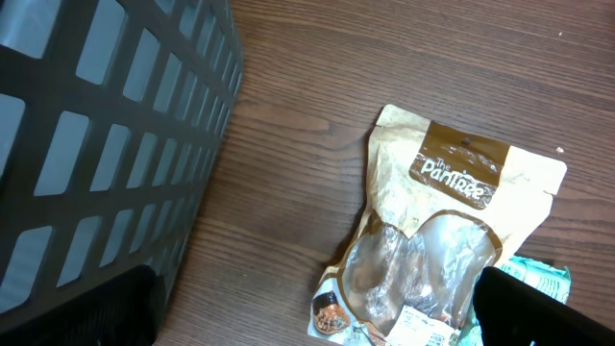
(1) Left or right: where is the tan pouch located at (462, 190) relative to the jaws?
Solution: Right.
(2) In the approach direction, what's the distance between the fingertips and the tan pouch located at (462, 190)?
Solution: Roughly 17 centimeters.
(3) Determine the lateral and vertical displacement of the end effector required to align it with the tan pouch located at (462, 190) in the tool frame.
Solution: 14 centimeters to the right; 6 centimeters down.
